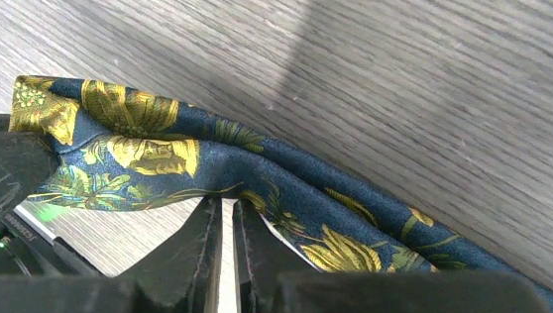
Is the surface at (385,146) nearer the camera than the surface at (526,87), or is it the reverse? Looks like the surface at (526,87).
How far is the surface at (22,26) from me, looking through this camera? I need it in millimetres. 168 mm from the camera.
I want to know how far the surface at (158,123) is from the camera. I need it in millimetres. Somewhere near 121 mm.
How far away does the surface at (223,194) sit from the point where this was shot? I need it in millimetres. It's about 126 mm away.
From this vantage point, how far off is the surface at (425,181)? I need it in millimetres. It's 113 mm away.
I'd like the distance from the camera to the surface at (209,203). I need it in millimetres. Around 128 mm.
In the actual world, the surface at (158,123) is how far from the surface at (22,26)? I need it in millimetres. I get 97 mm.
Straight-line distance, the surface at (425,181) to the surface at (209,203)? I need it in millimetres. I get 60 mm.
